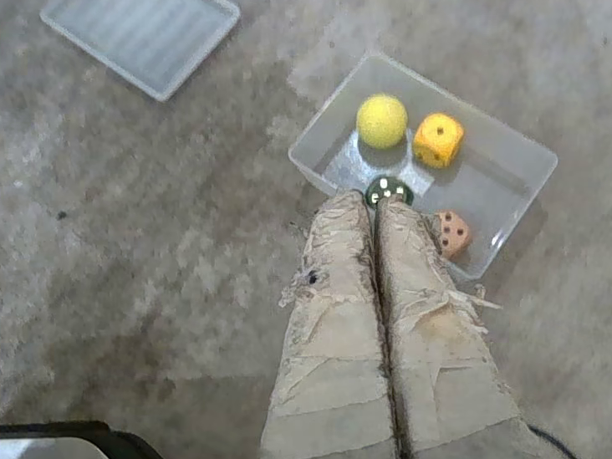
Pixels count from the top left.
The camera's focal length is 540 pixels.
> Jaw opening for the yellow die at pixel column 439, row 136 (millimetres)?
54 millimetres
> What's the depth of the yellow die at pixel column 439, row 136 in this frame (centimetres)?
64 centimetres
